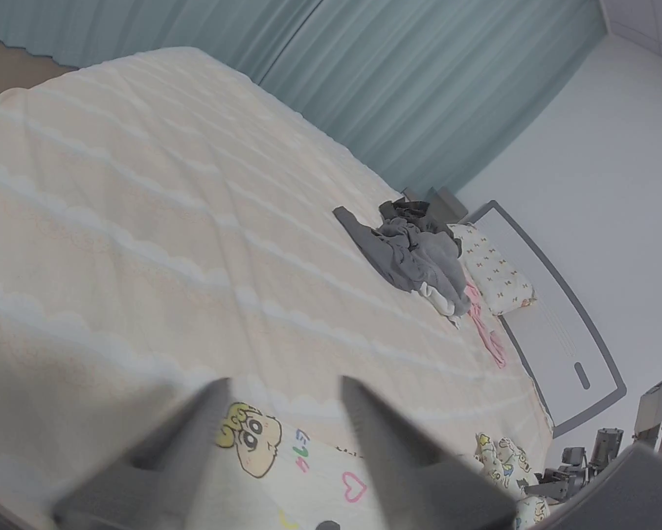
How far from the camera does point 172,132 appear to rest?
0.850 feet

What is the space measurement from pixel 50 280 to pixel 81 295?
2.1cm

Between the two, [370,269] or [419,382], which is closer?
[419,382]

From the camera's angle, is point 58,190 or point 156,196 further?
point 156,196

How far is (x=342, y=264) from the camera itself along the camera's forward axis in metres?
0.359

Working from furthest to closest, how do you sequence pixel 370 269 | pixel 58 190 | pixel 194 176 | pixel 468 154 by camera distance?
pixel 468 154 > pixel 370 269 > pixel 194 176 > pixel 58 190

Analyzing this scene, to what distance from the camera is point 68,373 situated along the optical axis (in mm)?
77

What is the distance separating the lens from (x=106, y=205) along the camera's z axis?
141 millimetres

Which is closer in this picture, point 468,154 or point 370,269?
point 370,269

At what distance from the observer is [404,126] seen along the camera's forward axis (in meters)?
1.460

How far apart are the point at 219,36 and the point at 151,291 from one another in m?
1.347

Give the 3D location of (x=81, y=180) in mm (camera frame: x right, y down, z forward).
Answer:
(-192, -65, 132)

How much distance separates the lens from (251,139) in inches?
16.52

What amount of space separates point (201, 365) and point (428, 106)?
1.770m

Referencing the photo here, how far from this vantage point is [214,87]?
0.490m

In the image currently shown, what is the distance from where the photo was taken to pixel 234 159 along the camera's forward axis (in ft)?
1.080

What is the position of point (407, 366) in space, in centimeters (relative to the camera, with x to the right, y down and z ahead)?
(10.2, 13.0, 31.9)

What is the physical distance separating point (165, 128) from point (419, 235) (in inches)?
21.78

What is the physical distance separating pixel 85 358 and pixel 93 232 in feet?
0.288

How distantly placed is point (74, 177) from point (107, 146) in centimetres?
6.3

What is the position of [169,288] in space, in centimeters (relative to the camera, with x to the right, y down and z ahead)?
(-10.9, 1.7, 15.0)

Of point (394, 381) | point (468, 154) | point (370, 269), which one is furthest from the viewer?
point (468, 154)

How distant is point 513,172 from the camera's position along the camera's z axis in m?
1.662
